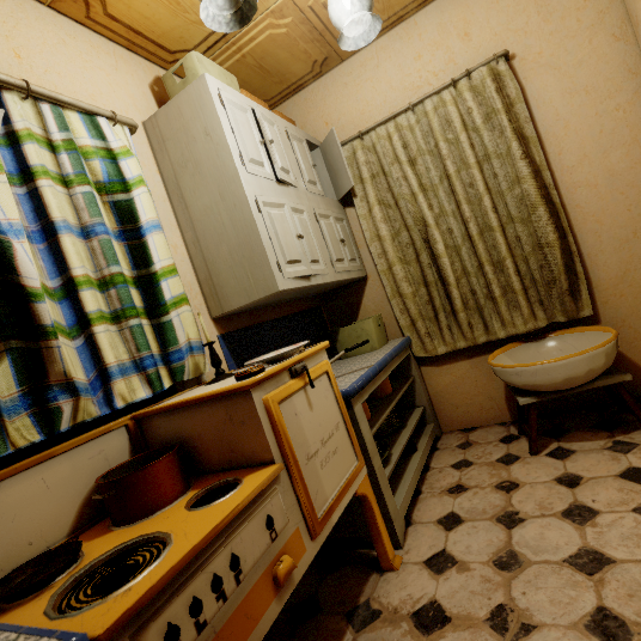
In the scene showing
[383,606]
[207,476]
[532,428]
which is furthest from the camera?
[532,428]

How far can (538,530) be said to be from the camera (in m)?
1.63

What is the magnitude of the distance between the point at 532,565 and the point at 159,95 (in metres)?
2.98

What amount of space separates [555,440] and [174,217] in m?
2.56

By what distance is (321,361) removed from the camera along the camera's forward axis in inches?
66.0

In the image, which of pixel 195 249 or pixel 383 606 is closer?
pixel 383 606

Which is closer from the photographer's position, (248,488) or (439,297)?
(248,488)

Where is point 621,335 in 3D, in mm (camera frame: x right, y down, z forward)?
(1908, 93, 2384)

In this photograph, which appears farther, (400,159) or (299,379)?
(400,159)

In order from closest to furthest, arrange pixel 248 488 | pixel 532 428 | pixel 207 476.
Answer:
pixel 248 488
pixel 207 476
pixel 532 428

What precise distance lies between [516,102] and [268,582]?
278cm

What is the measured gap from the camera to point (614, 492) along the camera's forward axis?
1.69m

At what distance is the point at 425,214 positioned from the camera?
2.64 m

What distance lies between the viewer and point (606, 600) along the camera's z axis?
4.03 feet

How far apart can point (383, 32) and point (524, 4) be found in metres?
0.90

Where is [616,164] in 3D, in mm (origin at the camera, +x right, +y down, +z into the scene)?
(1784, -941, 2255)

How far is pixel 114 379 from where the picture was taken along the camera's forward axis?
4.76 feet

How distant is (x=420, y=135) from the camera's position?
265cm

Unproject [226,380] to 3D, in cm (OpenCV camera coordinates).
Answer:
(-39, 25, 159)

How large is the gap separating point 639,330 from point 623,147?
43.8 inches

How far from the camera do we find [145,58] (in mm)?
2233

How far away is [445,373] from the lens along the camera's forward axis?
2.91 meters

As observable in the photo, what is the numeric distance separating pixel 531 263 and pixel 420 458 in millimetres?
1451
